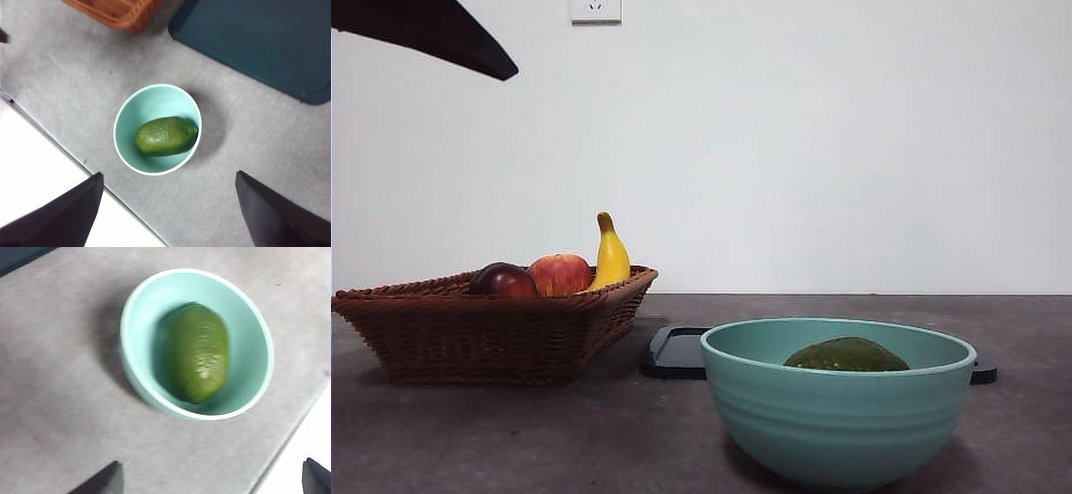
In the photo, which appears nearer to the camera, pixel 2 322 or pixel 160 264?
pixel 2 322

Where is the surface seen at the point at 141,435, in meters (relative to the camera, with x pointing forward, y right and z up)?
(0.324, -0.019, -0.051)

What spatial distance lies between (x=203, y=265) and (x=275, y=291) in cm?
8.5

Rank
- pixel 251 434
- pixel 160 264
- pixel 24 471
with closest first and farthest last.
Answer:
pixel 24 471
pixel 251 434
pixel 160 264

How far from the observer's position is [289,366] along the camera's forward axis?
1.307 ft

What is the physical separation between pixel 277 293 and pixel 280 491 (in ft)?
0.675

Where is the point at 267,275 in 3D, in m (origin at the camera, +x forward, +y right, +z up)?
(0.429, 0.108, 0.102)

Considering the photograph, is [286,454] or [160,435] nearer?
[160,435]

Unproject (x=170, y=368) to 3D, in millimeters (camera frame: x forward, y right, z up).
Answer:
(321, 4, 1)

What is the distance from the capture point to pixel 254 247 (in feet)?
1.430

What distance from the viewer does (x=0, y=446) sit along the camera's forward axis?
0.945ft

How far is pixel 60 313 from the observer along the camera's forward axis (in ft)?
1.096

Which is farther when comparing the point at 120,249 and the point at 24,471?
the point at 120,249

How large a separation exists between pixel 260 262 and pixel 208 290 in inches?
4.81

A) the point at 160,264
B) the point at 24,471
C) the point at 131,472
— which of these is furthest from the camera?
the point at 160,264

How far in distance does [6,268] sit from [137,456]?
172 mm

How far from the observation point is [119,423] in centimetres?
32.1

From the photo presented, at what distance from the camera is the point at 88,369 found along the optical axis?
0.327 meters

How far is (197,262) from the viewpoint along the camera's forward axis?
40.1 centimetres

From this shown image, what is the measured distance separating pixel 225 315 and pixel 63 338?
5.21 inches

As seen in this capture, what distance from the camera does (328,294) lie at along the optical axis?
45.2 centimetres

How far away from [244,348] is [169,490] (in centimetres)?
13.2

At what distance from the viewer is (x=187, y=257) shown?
400mm
